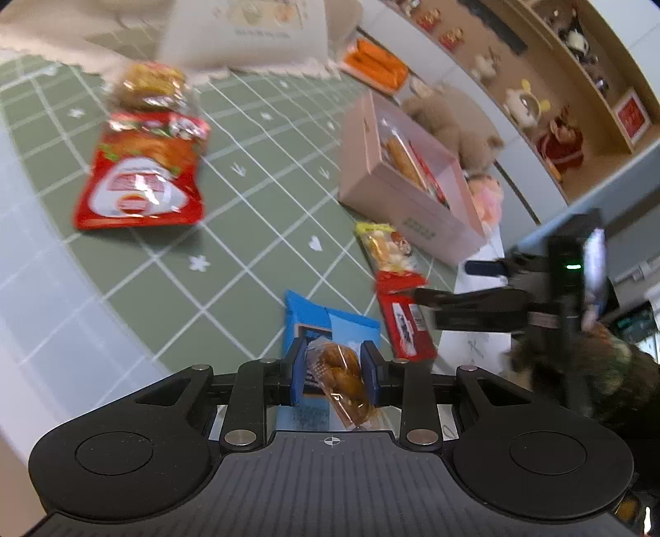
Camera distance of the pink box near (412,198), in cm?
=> 31.9 centimeters
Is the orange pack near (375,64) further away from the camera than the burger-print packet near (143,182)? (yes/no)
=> Yes
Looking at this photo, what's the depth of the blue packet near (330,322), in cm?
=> 23.2 centimeters
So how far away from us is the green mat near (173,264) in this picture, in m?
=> 0.192 meters
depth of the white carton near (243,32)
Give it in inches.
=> 12.2 inches
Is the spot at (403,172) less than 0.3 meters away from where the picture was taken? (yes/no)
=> No
